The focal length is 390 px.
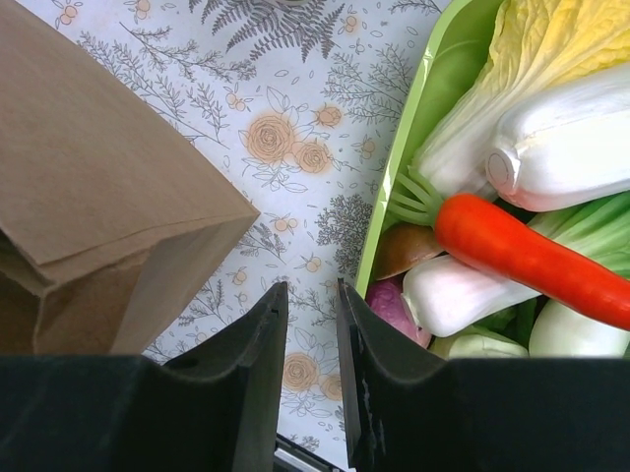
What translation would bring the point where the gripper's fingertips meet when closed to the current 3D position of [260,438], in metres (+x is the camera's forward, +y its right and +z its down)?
(-0.065, -0.011, 0.024)

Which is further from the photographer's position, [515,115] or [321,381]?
[321,381]

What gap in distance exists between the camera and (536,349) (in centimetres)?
27.3

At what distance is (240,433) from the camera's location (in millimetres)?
63

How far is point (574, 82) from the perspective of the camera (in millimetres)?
228

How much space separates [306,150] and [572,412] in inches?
13.06

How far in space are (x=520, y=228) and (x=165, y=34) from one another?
319 mm

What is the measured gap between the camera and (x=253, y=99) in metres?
0.340

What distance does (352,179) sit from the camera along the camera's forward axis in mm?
353

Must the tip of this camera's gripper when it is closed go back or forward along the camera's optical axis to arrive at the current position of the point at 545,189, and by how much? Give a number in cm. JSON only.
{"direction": "forward", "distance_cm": 6.5}

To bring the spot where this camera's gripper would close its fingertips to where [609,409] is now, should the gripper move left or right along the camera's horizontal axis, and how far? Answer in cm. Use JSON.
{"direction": "right", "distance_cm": 2.5}

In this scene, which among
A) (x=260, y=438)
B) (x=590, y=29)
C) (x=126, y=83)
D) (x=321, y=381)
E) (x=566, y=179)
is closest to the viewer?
(x=260, y=438)

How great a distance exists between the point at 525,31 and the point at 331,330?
284 millimetres

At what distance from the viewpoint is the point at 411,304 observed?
10.55 inches

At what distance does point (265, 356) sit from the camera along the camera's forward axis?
0.293ft

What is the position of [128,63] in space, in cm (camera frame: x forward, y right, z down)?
(33.1, -16.2, -15.3)

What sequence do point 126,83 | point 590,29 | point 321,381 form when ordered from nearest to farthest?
1. point 590,29
2. point 126,83
3. point 321,381

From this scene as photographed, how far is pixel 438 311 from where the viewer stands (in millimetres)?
253

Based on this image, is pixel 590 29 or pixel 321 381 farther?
pixel 321 381

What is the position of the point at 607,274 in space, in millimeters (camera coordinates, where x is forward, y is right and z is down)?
(191, 146, 17)

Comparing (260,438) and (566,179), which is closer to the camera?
(260,438)

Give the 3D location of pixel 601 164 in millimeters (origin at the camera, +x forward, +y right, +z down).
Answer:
(207, 155, -41)

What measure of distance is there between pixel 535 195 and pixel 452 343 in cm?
12.8

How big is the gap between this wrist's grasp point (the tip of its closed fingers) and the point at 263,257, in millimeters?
213

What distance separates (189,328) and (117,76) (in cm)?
23.4

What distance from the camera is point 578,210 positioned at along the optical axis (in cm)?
24.9
